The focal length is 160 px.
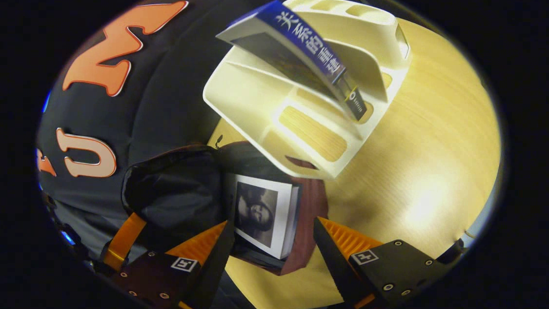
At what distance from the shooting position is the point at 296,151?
30.2 centimetres

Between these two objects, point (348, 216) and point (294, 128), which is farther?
point (294, 128)

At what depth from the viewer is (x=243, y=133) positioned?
178 millimetres

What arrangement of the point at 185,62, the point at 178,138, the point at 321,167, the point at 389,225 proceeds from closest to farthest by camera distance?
the point at 389,225, the point at 321,167, the point at 185,62, the point at 178,138

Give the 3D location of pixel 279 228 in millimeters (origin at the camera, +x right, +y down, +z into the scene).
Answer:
(10, 130, 219)

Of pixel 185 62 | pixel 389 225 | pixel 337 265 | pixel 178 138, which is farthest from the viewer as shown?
pixel 178 138

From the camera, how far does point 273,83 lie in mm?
305

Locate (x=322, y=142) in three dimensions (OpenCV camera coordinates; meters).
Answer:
(0.088, -0.026, 0.279)

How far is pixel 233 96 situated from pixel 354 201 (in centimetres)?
30.2

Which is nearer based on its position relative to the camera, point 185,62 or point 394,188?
point 394,188

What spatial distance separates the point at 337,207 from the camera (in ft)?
0.771

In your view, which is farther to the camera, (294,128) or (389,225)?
(294,128)

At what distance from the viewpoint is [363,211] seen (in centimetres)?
20.5

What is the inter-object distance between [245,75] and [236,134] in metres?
0.258

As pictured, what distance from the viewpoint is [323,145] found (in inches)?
10.89

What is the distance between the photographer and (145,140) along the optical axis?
0.397m

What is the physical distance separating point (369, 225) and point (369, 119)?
7.71 inches

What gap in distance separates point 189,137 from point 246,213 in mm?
421

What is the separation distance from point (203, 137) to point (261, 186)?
431mm

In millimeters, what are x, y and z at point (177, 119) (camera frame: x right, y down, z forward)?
(-332, -141, 453)

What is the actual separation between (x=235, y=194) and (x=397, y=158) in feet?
0.996

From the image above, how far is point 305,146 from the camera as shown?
0.978ft

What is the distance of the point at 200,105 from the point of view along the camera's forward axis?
1.606 feet
